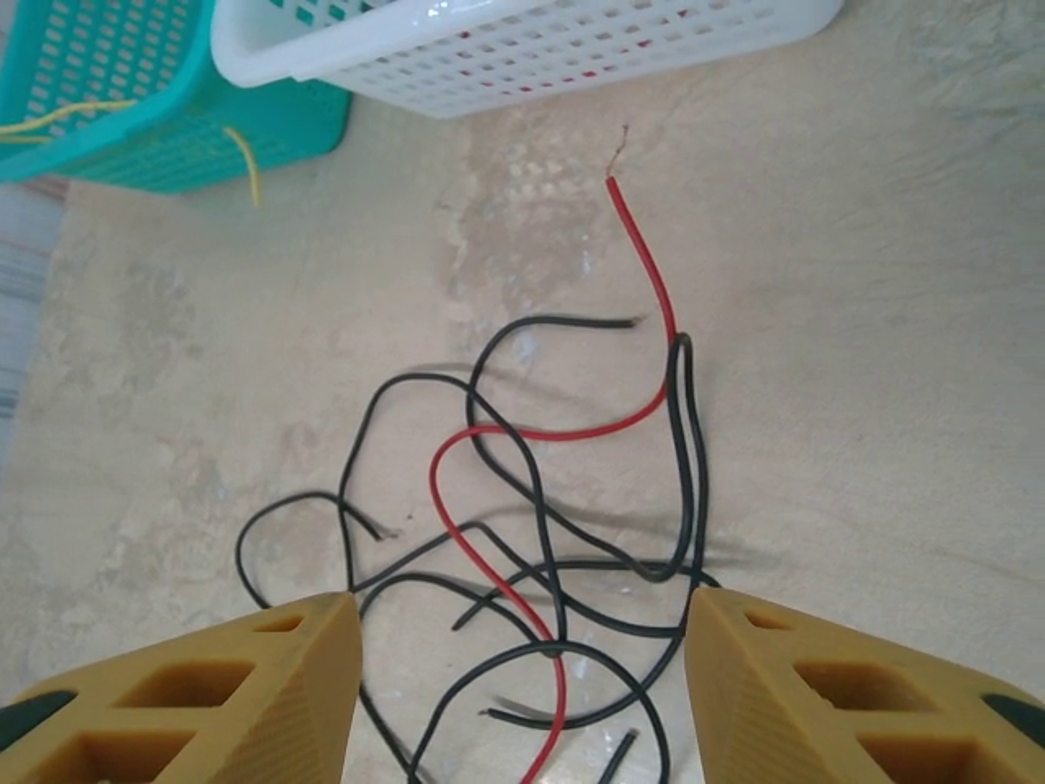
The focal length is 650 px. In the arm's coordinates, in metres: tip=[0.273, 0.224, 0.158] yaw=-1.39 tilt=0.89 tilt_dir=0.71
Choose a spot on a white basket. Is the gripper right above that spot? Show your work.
White basket: at (441, 57)
Spot straight below the gripper: (761, 587)
Error right in the picture ~ -0.076 m
Error up in the picture ~ 0.187 m
Picture right, in the arm's axes = (cos(yaw), sin(yaw)) = (cos(-1.39), sin(-1.39)) = (0.180, -0.984)
Picture up, in the arm's axes = (-sin(yaw), cos(yaw)) = (0.984, 0.180)
Move = error right * picture right + error up * picture up = -0.076 * (0.180, -0.984) + 0.187 * (0.984, 0.180) = (0.170, 0.108) m
Goal = tip + move = (0.273, 0.224) + (0.170, 0.108) = (0.443, 0.332) m
Distance to move = sqrt(0.170**2 + 0.108**2) = 0.201 m
Lined up (within 0.02 m)? 0.201 >= 0.02, so no
